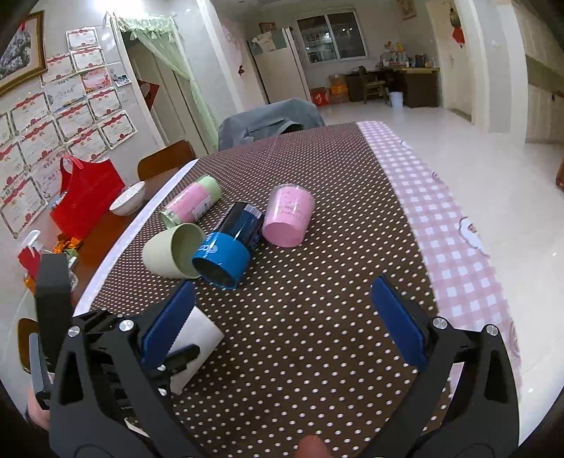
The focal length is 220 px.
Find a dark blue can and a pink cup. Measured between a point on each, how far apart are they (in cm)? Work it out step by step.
Dark blue can: at (222, 260), depth ≈ 23.6 cm
Pink cup: at (290, 202), depth ≈ 28.2 cm
Offset in the image plane ≈ 10.4 cm
Depth offset = 28.2 - 23.6 = 4.6 cm
Total distance = √(offset in the image plane² + depth offset²) = √(10.4² + 4.6²) = 11.4 cm
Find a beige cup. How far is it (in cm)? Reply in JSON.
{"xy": [167, 255], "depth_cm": 25.0}
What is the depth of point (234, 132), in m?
0.954
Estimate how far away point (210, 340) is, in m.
0.171
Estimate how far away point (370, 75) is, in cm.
333.3
